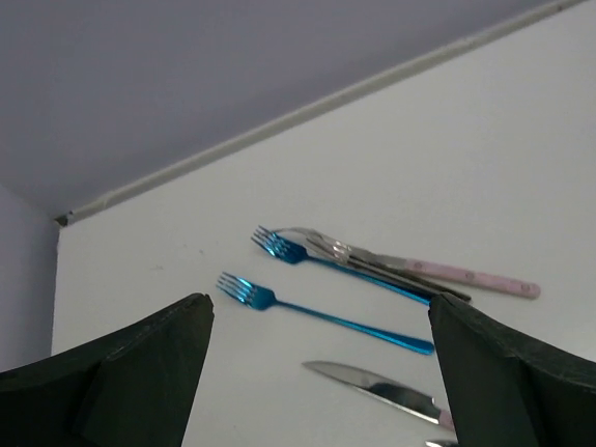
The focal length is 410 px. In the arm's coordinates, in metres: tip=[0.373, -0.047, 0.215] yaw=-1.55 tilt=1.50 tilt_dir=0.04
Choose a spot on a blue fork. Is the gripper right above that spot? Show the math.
Blue fork: at (254, 296)
Spot straight below the gripper: (391, 422)
Gap right in the picture ~ -0.122 m
Gap up in the picture ~ 0.122 m
Picture right, in the arm's axes = (cos(yaw), sin(yaw)) = (cos(-1.55), sin(-1.55)) = (0.021, -1.000)
Picture up, in the arm's axes = (-sin(yaw), cos(yaw)) = (1.000, 0.021)
Move = gap right * picture right + gap up * picture up = -0.122 * (0.021, -1.000) + 0.122 * (1.000, 0.021) = (0.119, 0.125) m
New position = tip + move = (0.373, -0.047) + (0.119, 0.125) = (0.492, 0.078) m
Distance to move = sqrt(0.119**2 + 0.125**2) = 0.173 m
Lined up (within 0.02 m)? 0.173 >= 0.02, so no
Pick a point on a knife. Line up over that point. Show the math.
Knife: at (392, 393)
Spot straight below the gripper: (391, 422)
Gap right in the picture ~ 0.002 m
Gap up in the picture ~ 0.022 m
Picture right, in the arm's axes = (cos(yaw), sin(yaw)) = (cos(-1.55), sin(-1.55)) = (0.021, -1.000)
Picture up, in the arm's axes = (-sin(yaw), cos(yaw)) = (1.000, 0.021)
Move = gap right * picture right + gap up * picture up = 0.002 * (0.021, -1.000) + 0.022 * (1.000, 0.021) = (0.022, -0.002) m
New position = tip + move = (0.373, -0.047) + (0.022, -0.002) = (0.395, -0.049) m
Distance to move = sqrt(0.022**2 + (-0.002)**2) = 0.022 m
Lined up to begin with (within 0.02 m)? 0.022 >= 0.02, so no
